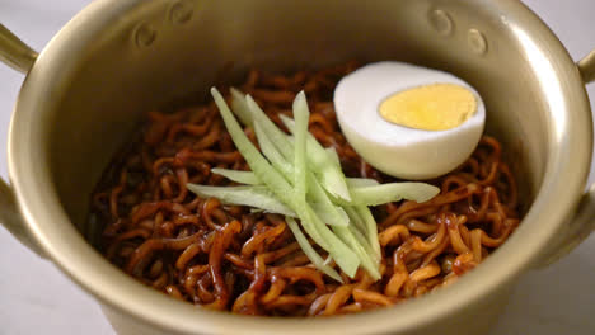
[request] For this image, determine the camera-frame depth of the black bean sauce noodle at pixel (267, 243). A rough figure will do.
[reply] The z-distance from the camera to the black bean sauce noodle at pixel (267, 243) is 35 centimeters.
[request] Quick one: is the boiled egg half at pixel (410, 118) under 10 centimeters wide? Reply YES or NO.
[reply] YES
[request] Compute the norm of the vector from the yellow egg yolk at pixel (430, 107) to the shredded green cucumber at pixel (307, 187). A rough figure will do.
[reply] The yellow egg yolk at pixel (430, 107) and the shredded green cucumber at pixel (307, 187) sit about 5 centimeters from each other.
